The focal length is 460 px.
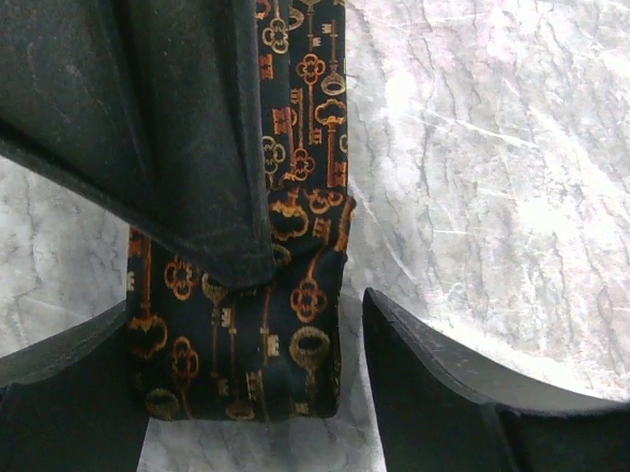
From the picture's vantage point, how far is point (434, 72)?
0.181 m

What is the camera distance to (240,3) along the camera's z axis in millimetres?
78

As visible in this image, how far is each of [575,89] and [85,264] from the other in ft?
0.640

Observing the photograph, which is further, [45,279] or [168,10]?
[45,279]

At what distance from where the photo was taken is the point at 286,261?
0.117m

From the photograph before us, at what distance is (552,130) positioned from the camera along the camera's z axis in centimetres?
18.4

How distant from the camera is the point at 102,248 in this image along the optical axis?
5.92 inches

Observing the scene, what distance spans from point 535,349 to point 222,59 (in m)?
0.145

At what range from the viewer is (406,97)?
0.581 ft

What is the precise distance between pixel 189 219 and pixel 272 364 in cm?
3.9

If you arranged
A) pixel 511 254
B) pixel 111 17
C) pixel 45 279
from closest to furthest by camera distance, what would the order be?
pixel 111 17
pixel 45 279
pixel 511 254

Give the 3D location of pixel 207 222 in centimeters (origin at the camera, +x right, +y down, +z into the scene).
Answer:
(-2.4, -0.3, 10.2)

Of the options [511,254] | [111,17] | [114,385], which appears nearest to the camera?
[111,17]

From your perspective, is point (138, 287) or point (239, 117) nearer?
point (239, 117)

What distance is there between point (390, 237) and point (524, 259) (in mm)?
50

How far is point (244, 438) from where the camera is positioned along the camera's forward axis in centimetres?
14.7

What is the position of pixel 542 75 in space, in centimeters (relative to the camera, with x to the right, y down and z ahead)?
(8.9, -6.3, 18.7)

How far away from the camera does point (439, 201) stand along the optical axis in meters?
0.172

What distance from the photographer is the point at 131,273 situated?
115mm

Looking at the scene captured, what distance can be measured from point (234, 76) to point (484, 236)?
11.8 centimetres

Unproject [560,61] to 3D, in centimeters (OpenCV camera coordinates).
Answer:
(9.7, -6.9, 19.0)

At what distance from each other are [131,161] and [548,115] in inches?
6.32

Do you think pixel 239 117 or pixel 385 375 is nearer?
pixel 239 117
